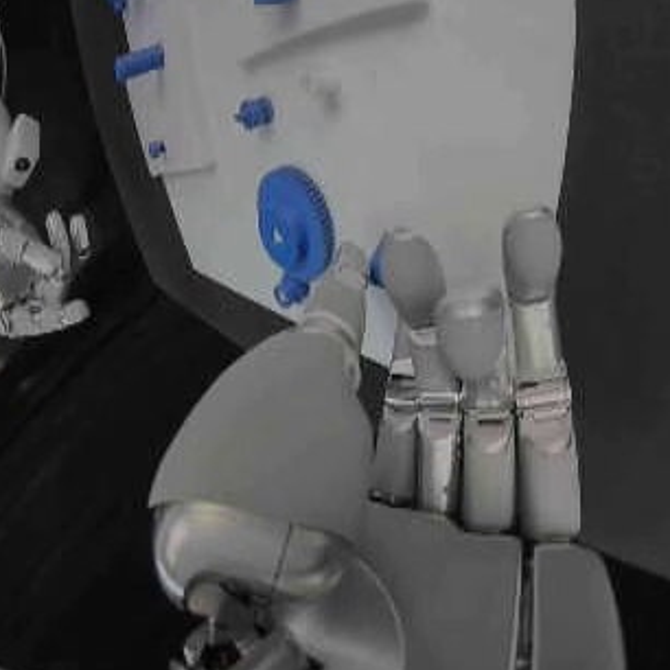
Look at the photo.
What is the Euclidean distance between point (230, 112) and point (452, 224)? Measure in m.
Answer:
0.132 m
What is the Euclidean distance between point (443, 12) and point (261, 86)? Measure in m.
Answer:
0.091 m
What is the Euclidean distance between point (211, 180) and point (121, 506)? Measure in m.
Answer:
0.734 m
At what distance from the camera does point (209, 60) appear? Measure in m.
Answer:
0.137 m
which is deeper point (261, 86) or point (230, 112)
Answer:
point (230, 112)
